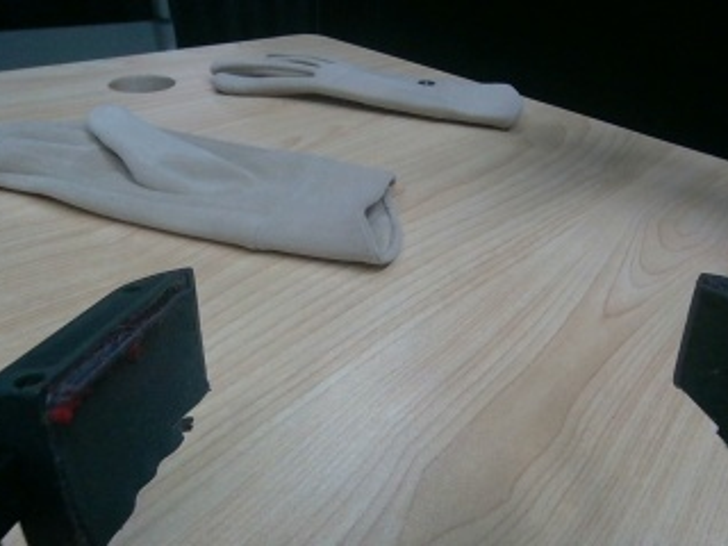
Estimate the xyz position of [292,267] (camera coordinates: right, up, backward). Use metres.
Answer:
(-0.031, 0.002, -0.218)

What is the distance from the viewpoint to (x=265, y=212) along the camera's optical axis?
24.0 centimetres

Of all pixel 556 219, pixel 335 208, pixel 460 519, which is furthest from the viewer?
pixel 556 219

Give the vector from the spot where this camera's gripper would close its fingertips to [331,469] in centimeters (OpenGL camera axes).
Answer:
(-2.6, -4.8, -2.8)

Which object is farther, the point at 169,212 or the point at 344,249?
the point at 169,212

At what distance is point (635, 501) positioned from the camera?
0.135 m

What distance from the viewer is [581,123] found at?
0.389 m

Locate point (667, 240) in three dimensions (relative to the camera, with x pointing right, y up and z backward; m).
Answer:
(0.161, 0.018, -0.251)

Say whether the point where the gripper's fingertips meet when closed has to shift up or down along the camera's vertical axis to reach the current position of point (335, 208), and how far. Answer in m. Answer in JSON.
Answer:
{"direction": "up", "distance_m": 0.038}

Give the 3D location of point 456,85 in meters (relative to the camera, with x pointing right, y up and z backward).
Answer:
(0.077, 0.155, -0.404)

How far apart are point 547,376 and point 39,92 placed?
0.407 metres

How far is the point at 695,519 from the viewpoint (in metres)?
0.131

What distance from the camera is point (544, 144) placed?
0.349 meters

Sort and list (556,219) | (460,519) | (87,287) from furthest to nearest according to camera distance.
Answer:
(556,219) → (87,287) → (460,519)

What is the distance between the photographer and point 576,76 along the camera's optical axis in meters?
0.470

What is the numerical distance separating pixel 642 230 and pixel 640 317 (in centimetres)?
7.9

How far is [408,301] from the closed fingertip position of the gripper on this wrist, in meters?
0.089

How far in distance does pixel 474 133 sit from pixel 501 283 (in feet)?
0.595

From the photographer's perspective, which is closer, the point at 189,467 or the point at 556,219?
the point at 189,467

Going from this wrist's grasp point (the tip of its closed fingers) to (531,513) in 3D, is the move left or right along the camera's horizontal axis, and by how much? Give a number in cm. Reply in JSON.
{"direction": "right", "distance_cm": 2.9}

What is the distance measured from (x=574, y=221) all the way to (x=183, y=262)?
0.198 meters

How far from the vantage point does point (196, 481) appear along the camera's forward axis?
137 mm

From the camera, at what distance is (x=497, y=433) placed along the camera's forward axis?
152 mm

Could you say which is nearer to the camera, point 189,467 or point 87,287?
point 189,467

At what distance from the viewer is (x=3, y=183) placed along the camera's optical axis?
0.852ft

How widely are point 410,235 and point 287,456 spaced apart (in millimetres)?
130

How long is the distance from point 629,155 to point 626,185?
0.054m
